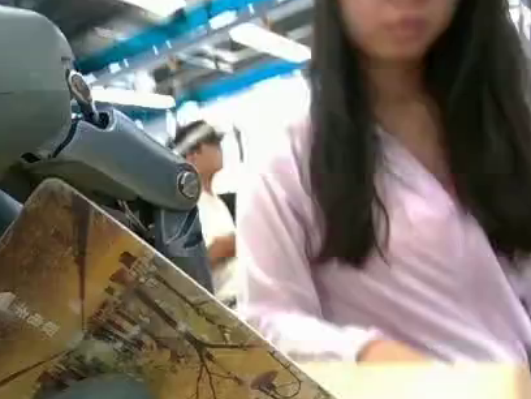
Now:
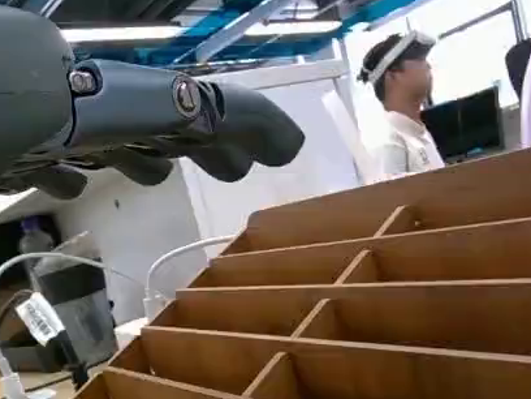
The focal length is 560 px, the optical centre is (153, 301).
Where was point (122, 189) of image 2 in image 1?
out of view
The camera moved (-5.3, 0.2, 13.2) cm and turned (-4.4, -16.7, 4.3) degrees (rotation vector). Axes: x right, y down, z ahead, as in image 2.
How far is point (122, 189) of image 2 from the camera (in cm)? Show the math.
In image 1: out of view, so can't triangulate
Depth ≈ 83.2 cm
